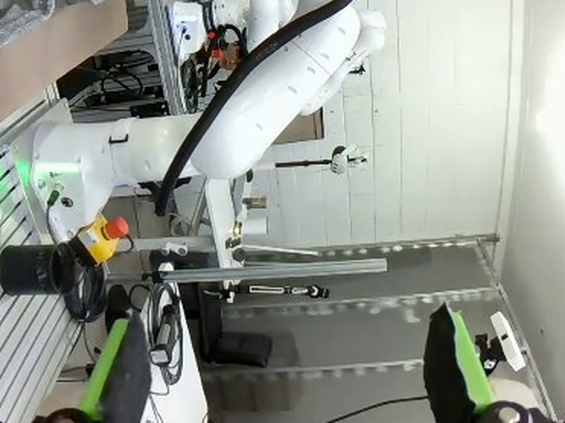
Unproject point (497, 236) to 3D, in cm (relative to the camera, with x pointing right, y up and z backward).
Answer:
(162.9, -20.0, -398.9)

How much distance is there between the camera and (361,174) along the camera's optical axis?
12.592ft

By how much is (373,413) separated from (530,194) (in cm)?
171.1

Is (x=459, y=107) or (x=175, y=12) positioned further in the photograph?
(x=459, y=107)

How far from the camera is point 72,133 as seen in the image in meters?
0.897

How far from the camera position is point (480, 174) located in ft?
12.386

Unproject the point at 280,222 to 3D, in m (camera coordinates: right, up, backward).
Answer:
(-0.010, -0.084, -4.045)

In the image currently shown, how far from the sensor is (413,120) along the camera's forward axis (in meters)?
3.632

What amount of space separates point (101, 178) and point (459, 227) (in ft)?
11.472

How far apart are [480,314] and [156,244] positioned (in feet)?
7.713

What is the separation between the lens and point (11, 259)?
0.785 m

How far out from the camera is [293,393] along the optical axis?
3.145m

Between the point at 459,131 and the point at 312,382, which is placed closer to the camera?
the point at 312,382

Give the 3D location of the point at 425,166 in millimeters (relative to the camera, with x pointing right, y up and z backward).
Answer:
(1003, 308, -3778)

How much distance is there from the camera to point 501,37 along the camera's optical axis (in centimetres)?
331.1

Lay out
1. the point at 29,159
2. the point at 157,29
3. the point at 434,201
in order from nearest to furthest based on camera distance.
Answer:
the point at 29,159 < the point at 157,29 < the point at 434,201

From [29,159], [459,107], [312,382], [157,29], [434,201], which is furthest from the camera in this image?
[434,201]

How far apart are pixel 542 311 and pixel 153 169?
304.9 centimetres

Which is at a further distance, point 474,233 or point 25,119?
point 474,233

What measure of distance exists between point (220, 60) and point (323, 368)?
76.33 inches

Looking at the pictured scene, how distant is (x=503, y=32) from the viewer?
129.82 inches

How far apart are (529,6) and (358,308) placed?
7.370 ft

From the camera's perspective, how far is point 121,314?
1.134 metres
